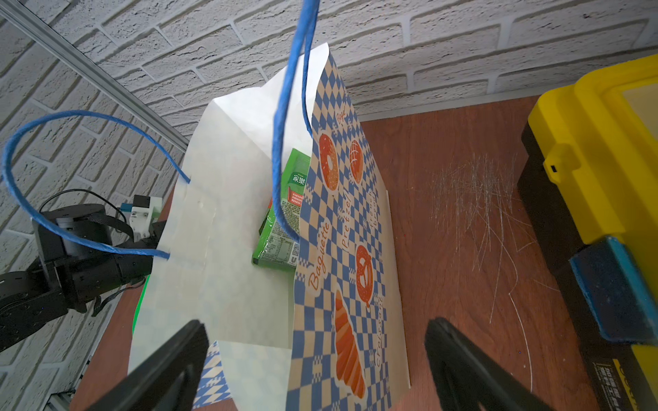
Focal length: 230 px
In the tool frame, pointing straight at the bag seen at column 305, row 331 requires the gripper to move down.
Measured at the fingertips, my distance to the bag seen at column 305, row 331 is 1.3in.
